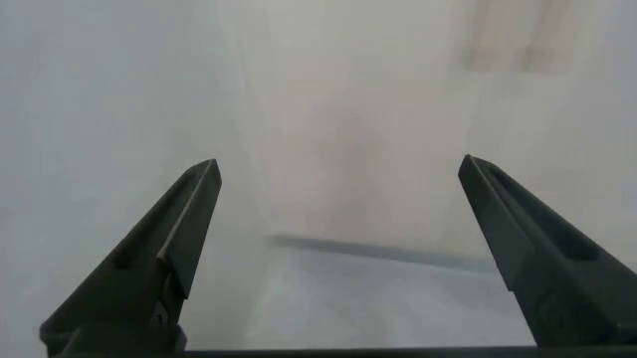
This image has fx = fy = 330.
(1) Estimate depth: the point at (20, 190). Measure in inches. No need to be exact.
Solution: 10 in or so.
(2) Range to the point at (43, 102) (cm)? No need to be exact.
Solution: Its depth is about 27 cm.
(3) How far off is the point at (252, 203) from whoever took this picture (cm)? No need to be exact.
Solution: The point at (252, 203) sits about 71 cm away.
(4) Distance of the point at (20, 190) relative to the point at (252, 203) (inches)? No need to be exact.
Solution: I get 18 in.
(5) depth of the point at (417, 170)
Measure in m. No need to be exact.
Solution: About 0.63 m.
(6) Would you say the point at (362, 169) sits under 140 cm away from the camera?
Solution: Yes.
